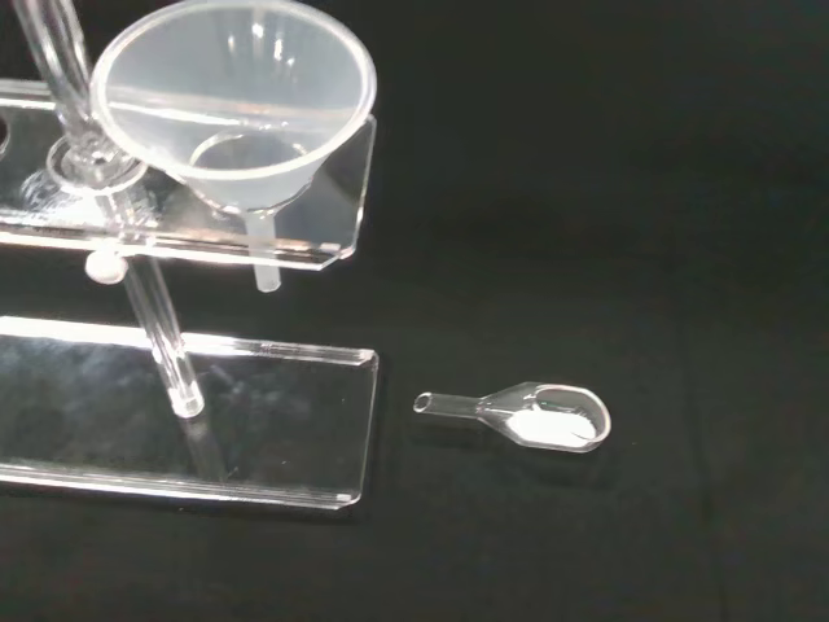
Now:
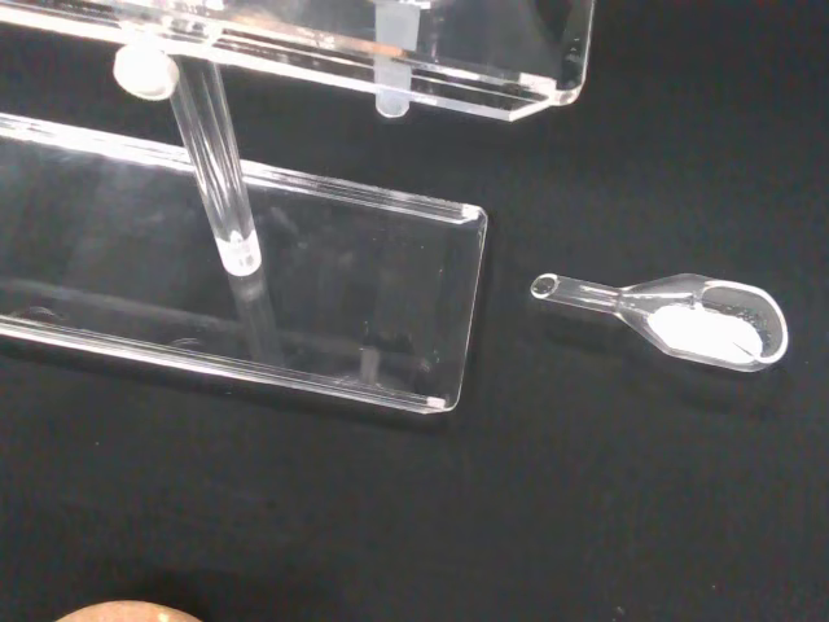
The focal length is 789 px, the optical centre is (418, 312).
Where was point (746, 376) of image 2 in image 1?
[584, 456]
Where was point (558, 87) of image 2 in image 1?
[341, 248]
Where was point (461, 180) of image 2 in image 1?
[358, 332]
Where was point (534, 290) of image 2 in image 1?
[415, 407]
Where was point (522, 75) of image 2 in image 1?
[323, 244]
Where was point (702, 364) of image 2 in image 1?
[548, 450]
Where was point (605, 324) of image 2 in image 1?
[475, 428]
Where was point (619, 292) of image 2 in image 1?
[478, 401]
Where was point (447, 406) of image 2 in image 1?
[352, 499]
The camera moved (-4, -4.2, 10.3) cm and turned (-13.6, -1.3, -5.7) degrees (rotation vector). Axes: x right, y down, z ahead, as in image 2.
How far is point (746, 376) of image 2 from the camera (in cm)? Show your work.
In image 1: (584, 456)
Lens distortion: small
Without the rotation = (584, 456) rotated by (13.6, 1.3, 5.7) degrees = (594, 284)
Disparity in x = 594 − 746 = -152 px
Pixels from centre = 594 − 418 = 176 px
Depth = (focal length × move right − pixels from centre × move ahead) ÷ disparity = (789 × (-4) − 176 × 10.3) ÷ (-152) = (-3156 − 1812.8) ÷ (-152) = -4968.8 ÷ (-152) = 32.7 cm
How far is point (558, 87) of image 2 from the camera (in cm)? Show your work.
In image 1: (341, 248)
Lens distortion: small
Without the rotation = (341, 248) rotated by (13.6, 1.3, 5.7) degrees = (372, 46)
Disparity in x = 372 − 558 = -186 px
Pixels from centre = 372 − 418 = -46 px
Depth = (focal length × move right − pixels from centre × move ahead) ÷ disparity = (789 × (-4) − (-46) × 10.3) ÷ (-186) = (-3156 − (-473.8)) ÷ (-186) = -2682.2 ÷ (-186) = 14.4 cm
